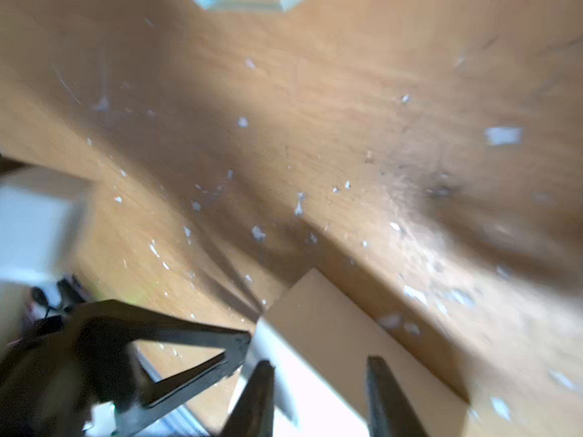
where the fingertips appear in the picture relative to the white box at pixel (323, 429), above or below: Above.
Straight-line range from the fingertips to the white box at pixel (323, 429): 4 cm.
